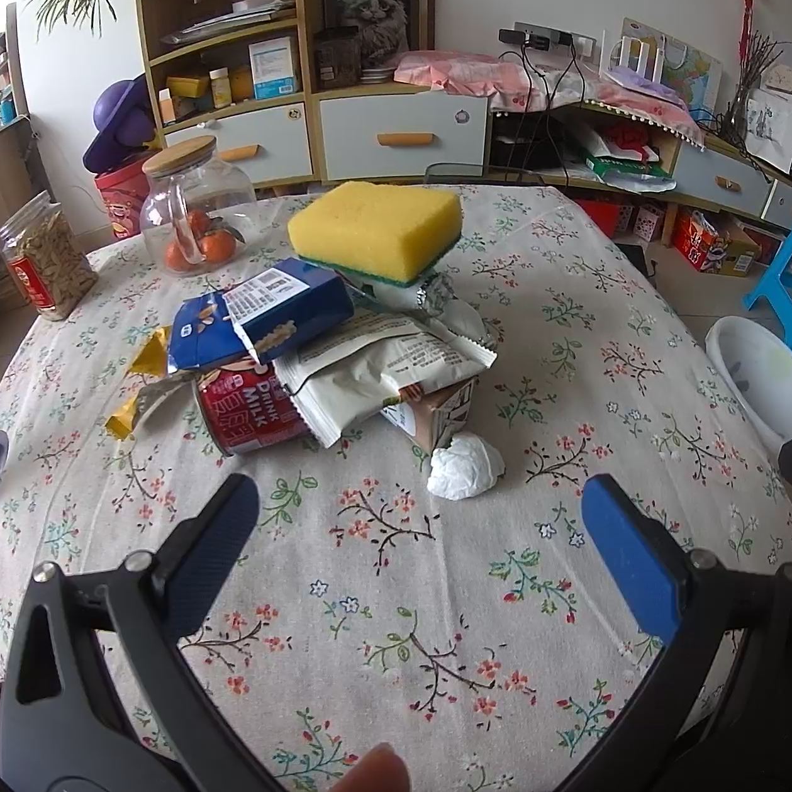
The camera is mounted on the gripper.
Prompt: Which object is smaller, the white tissue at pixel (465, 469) or the yellow sponge, in terms of real physical size?
Response: white tissue

Prompt: To land on the yellow sponge, should the white tissue move up or down on screen?
Response: up

